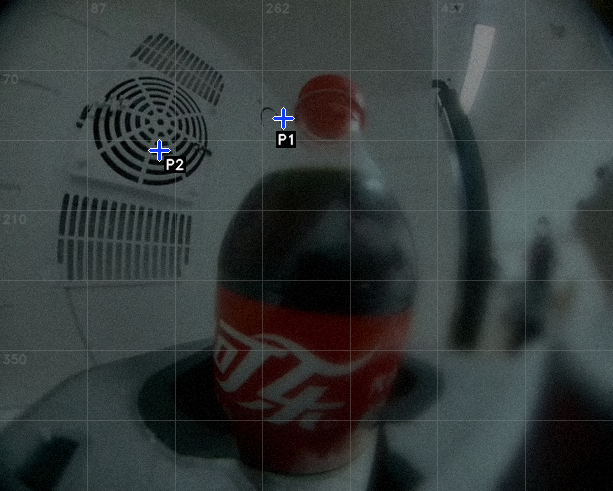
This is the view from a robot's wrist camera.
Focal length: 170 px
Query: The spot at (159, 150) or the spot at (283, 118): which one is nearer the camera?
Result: Going with the spot at (159, 150).
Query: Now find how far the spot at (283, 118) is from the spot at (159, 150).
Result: Somewhere around 18.9 cm.
